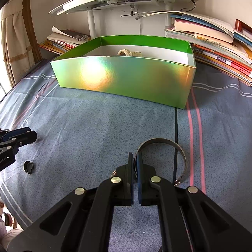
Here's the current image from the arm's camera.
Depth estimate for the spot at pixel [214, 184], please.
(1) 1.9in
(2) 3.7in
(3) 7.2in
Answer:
(2)
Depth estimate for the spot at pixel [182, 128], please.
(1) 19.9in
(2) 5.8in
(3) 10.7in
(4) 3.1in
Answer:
(2)
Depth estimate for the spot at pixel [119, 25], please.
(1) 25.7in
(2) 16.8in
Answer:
(2)
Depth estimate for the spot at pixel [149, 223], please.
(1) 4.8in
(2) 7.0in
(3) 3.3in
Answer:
(3)
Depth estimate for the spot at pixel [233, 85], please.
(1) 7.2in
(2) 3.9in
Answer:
(1)
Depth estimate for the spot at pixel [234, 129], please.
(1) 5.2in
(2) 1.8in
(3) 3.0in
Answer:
(1)
